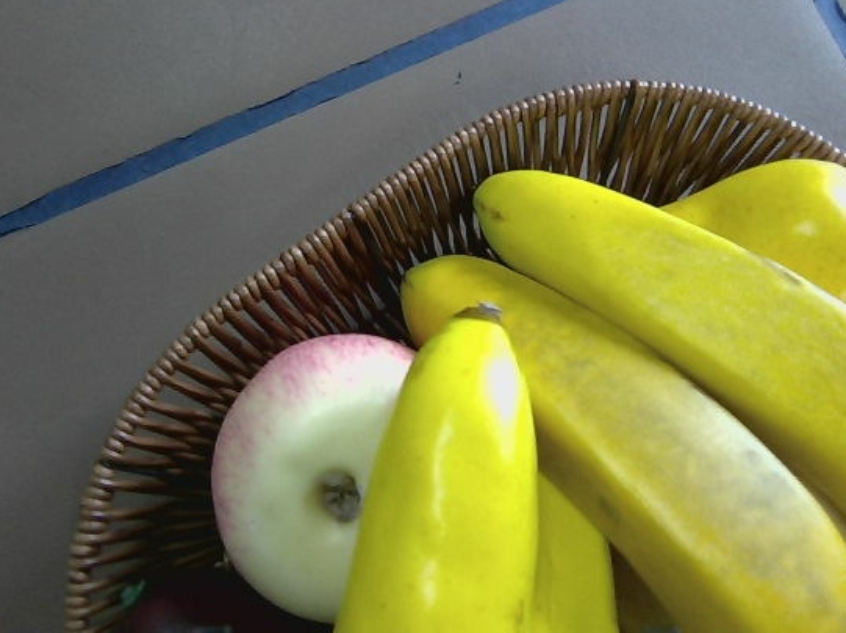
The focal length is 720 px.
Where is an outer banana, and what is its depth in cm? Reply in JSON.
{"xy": [734, 546], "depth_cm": 16.1}
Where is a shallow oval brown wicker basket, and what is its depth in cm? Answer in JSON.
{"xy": [654, 141], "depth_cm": 26.0}
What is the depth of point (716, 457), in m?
0.17
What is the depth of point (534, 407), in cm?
18.9
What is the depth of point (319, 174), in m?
0.28
